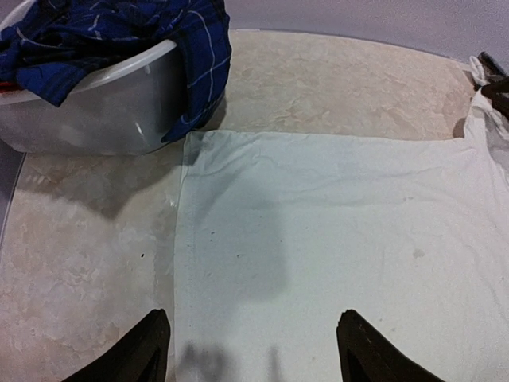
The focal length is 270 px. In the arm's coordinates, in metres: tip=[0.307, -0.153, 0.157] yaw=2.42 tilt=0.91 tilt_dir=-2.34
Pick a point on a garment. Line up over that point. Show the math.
Garment: at (64, 40)
Spot straight below the gripper: (242, 320)
Offset right in the picture: about -0.148 m
Offset up in the picture: about 0.175 m
Picture right, in the arm's axes = (cos(yaw), sin(yaw)) = (cos(2.42), sin(2.42)) = (-0.751, 0.661)
Picture up, in the arm's axes = (-sin(yaw), cos(yaw)) = (-0.661, -0.751)
Move = offset right * picture right + offset up * picture up = -0.148 * (-0.751, 0.661) + 0.175 * (-0.661, -0.751) = (-0.005, -0.229) m
Goal = tip + move = (0.307, -0.153) + (-0.005, -0.229) = (0.302, -0.382) m
Length of the move = sqrt((-0.005)^2 + (-0.229)^2) = 0.229 m
Already lined up (within 0.02 m)? 0.229 >= 0.02, so no
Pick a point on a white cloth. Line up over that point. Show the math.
White cloth: at (303, 228)
Spot straight below the gripper: (242, 320)
Offset right in the picture: about 0.062 m
Offset up in the picture: about 0.092 m
Picture right, in the arm's axes = (cos(yaw), sin(yaw)) = (cos(2.42), sin(2.42)) = (-0.751, 0.661)
Picture up, in the arm's axes = (-sin(yaw), cos(yaw)) = (-0.661, -0.751)
Move = offset right * picture right + offset up * picture up = 0.062 * (-0.751, 0.661) + 0.092 * (-0.661, -0.751) = (-0.107, -0.028) m
Goal = tip + move = (0.307, -0.153) + (-0.107, -0.028) = (0.200, -0.181) m
Length of the move = sqrt((-0.107)^2 + (-0.028)^2) = 0.111 m
Already lined up (within 0.02 m)? 0.111 >= 0.02, so no
